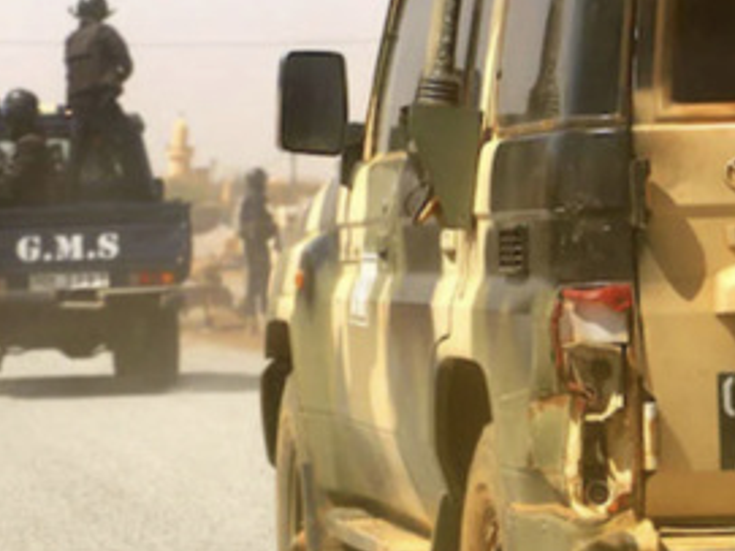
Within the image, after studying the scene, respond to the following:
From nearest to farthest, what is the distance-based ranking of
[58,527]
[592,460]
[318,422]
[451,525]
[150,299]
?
[592,460] → [451,525] → [318,422] → [58,527] → [150,299]

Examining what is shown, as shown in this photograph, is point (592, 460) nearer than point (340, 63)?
Yes

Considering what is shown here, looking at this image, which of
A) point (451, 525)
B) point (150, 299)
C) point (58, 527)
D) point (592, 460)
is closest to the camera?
point (592, 460)

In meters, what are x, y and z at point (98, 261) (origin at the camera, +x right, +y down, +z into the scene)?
(-2.08, -0.10, 21.31)

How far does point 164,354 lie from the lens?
73.0 feet

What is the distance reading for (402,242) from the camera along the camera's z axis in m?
6.66

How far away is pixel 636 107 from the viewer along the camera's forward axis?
5276mm

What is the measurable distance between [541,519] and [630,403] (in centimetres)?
29

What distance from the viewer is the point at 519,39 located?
19.1 ft

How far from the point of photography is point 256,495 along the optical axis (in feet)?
44.4

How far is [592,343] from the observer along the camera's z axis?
5126mm

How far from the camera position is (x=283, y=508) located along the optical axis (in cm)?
812

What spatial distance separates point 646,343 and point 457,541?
1.26 meters

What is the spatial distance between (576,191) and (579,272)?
0.51 ft

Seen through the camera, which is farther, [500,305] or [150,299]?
[150,299]

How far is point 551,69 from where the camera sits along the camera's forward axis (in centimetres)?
551

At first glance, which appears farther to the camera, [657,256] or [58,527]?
[58,527]

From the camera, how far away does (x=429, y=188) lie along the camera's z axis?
605 centimetres

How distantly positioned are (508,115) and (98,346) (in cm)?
1693

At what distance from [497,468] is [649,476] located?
449 millimetres

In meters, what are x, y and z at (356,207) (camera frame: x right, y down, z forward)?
(-0.03, -0.18, 7.42)

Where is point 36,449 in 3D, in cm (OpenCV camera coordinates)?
(-195, 103, 1625)

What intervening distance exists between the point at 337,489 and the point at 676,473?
98.5 inches
